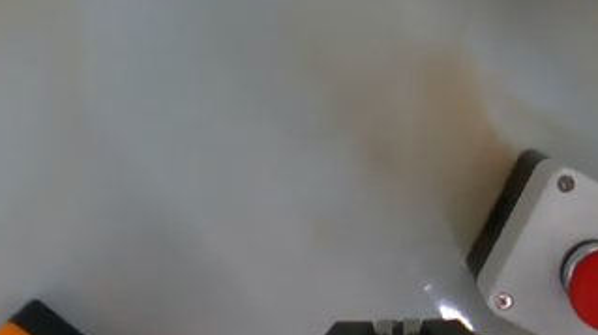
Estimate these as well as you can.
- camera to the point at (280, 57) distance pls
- 42.2 centimetres.
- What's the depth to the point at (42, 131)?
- 43.3 centimetres.
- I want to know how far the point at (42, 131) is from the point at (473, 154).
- 21.3 centimetres.
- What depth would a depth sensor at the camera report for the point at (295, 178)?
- 43.1 centimetres.
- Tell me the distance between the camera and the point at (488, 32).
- 41.6 centimetres.
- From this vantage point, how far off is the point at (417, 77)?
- 42.1 centimetres.
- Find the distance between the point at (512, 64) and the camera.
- 41.8 centimetres.
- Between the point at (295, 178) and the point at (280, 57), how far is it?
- 6.2 centimetres.
